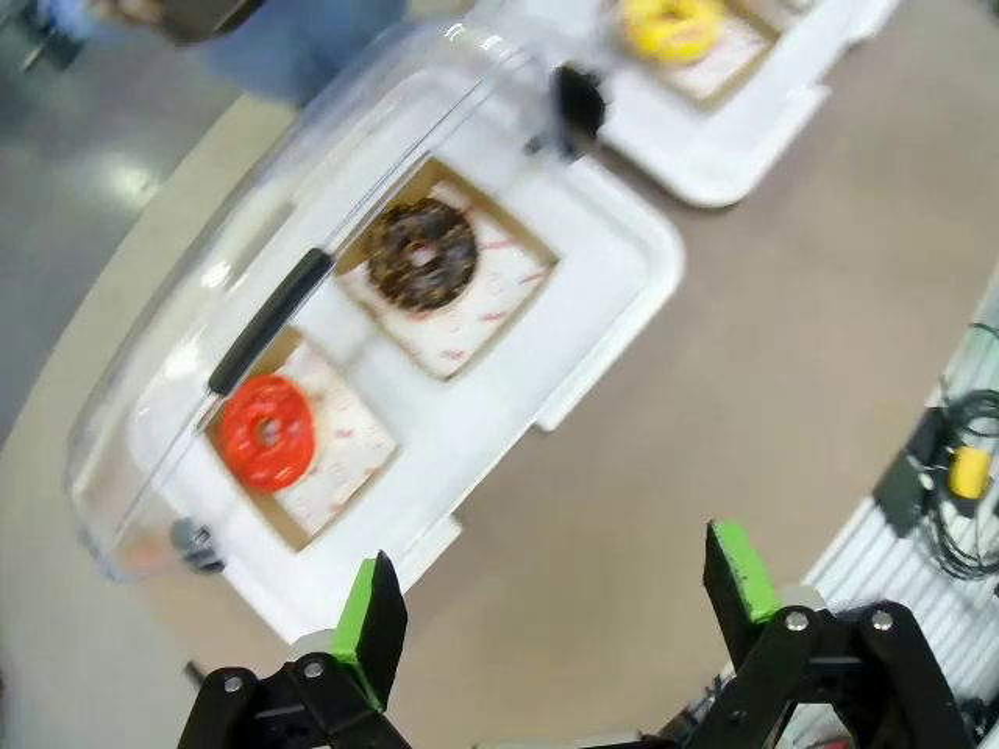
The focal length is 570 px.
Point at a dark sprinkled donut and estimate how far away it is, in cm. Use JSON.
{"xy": [422, 242], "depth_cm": 43.2}
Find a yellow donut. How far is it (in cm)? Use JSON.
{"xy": [664, 30], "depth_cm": 42.0}
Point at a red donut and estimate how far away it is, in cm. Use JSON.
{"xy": [269, 429], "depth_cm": 43.7}
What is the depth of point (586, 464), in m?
0.439
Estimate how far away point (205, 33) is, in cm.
33.1
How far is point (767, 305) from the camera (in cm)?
43.1
